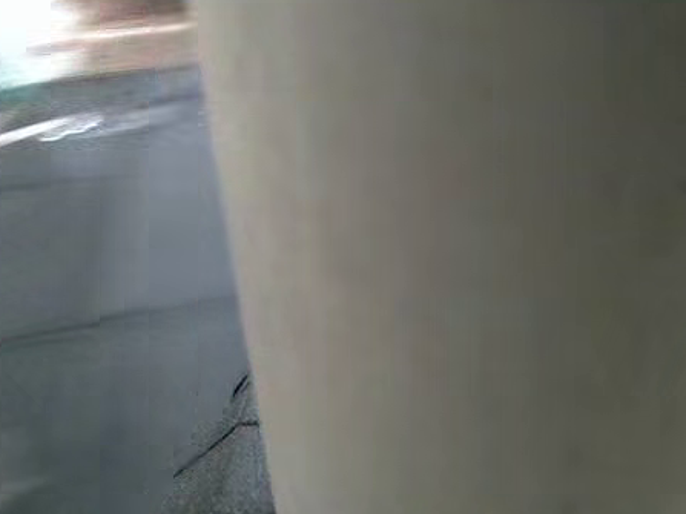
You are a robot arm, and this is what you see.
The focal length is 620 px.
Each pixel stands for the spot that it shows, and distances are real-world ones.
Give an estimate of the distance between the spot at pixel <585, 80> and the spot at pixel <591, 23>.
0.3 centimetres.

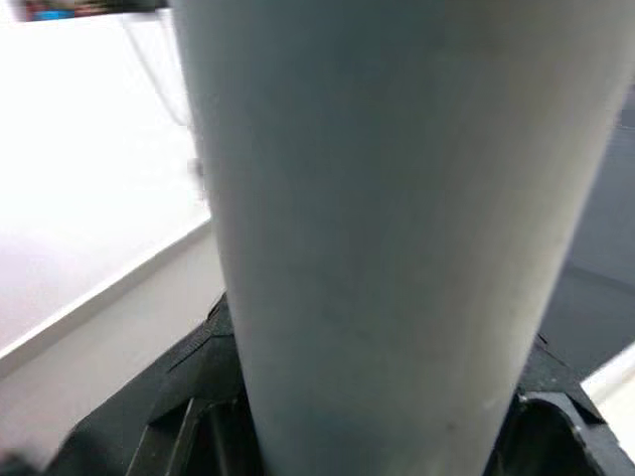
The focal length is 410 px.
Give an estimate of the distance between the spot at pixel <288, 134> and the spot at pixel <570, 29>.
2.8 centimetres.

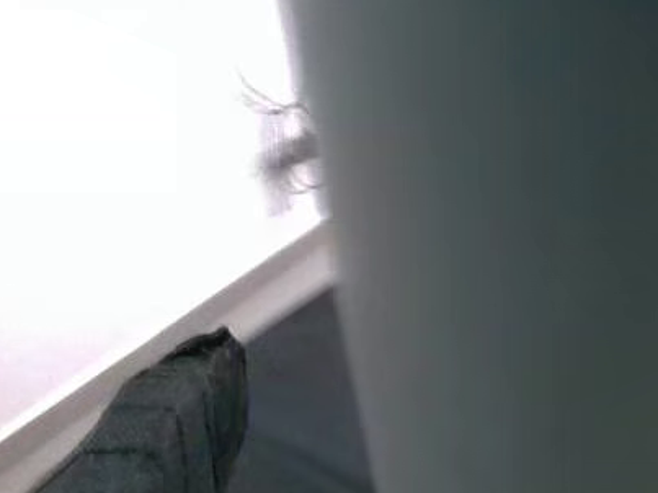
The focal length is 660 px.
Give an estimate of the distance between the spot at pixel <415, 39> and the spot at pixel <598, 92>.
2.2 centimetres.

